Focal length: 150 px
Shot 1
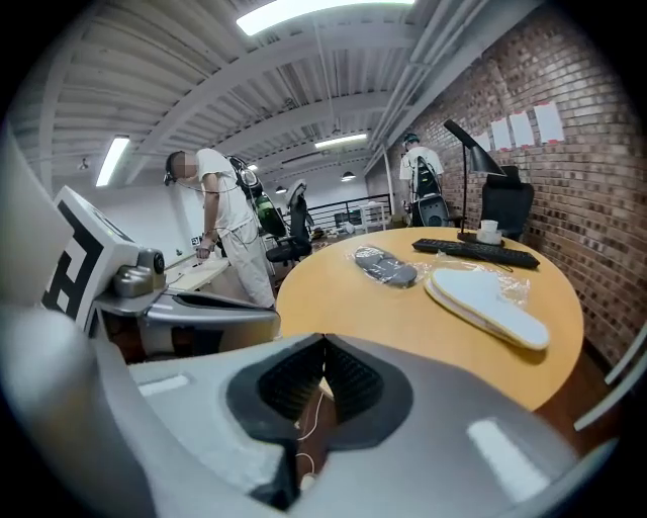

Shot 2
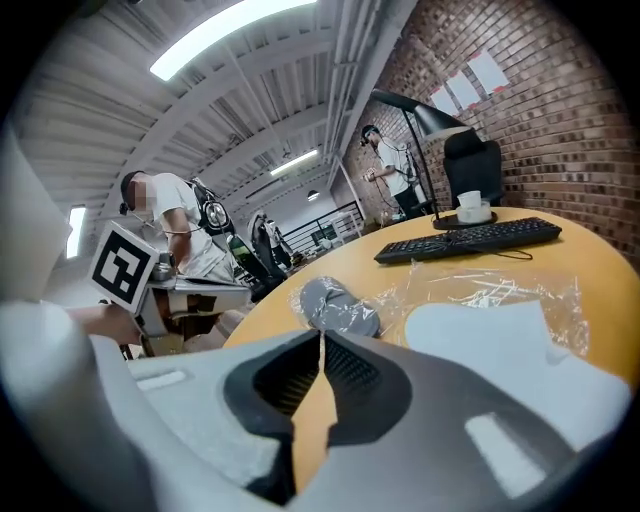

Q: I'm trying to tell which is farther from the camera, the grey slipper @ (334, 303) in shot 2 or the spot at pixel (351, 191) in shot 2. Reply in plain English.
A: Probably the spot at pixel (351, 191) in shot 2.
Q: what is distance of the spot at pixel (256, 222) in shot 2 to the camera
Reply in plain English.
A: Looks like 1.64 m.
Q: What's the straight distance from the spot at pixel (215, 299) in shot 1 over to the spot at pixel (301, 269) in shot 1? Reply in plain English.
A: I get 0.50 m.
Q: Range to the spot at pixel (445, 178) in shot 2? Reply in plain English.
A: 1.36 m from the camera.
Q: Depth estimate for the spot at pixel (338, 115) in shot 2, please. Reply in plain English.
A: 2.26 m from the camera.
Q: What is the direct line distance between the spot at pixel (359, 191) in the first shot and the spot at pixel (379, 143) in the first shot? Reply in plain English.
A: That's roughly 1.69 m.
